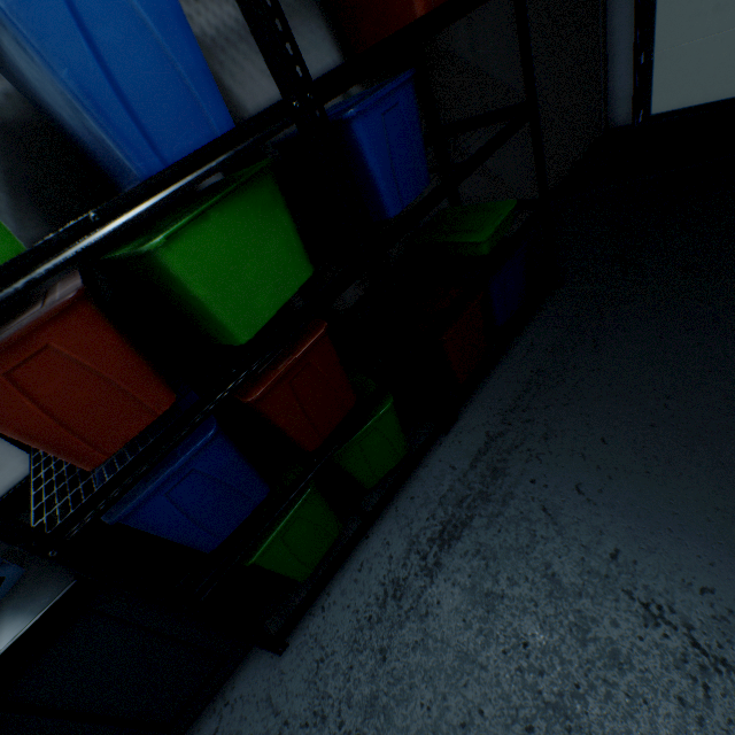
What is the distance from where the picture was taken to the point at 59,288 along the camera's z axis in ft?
3.20

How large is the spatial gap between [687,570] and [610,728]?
0.50 metres

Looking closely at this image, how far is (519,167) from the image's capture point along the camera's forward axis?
2.78 m

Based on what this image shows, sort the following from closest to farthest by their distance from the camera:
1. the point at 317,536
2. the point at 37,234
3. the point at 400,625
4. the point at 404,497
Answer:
the point at 37,234 < the point at 400,625 < the point at 317,536 < the point at 404,497

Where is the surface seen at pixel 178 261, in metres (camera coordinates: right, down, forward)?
(-0.47, -0.27, 0.92)

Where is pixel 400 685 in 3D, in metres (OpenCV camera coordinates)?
(0.11, 1.05, 1.22)

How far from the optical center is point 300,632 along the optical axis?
147 cm

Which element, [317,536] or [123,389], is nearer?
[123,389]

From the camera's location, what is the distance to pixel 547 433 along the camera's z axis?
5.35 ft

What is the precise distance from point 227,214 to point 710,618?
5.77 ft

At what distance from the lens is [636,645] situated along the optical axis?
1.06 metres

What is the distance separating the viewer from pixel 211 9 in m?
1.30

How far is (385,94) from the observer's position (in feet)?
3.87

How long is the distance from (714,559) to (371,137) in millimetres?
1690

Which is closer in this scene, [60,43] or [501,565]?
[60,43]

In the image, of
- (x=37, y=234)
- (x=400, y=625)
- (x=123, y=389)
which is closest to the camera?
(x=123, y=389)

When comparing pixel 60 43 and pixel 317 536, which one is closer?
pixel 60 43

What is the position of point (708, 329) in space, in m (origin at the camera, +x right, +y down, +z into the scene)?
(1.54, -0.17, 1.67)

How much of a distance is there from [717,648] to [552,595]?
1.31 feet

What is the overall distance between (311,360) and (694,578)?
1.35 metres

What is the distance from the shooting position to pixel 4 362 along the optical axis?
2.54ft

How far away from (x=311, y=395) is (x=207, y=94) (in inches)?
33.9

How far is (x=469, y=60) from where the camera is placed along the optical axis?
2.18m
